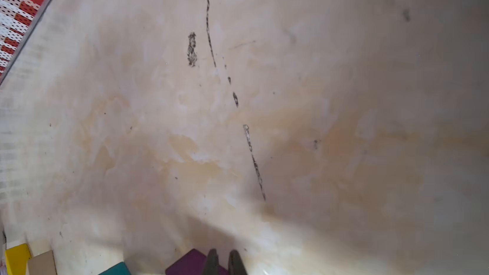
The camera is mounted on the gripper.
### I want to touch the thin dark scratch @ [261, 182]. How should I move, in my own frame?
0.024 m right, 0.021 m up and 0.033 m forward.

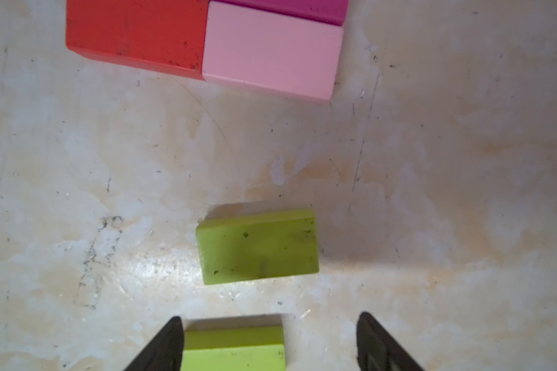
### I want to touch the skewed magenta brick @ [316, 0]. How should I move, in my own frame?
0.021 m right, 0.111 m up and 0.068 m forward.

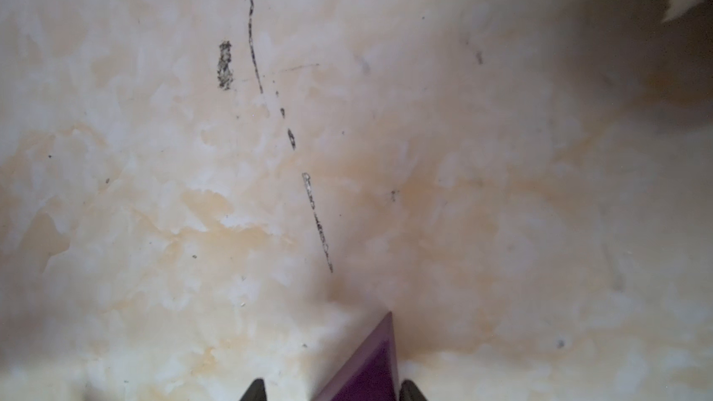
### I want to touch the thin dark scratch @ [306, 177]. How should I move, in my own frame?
0.010 m left, 0.055 m up and 0.061 m forward.

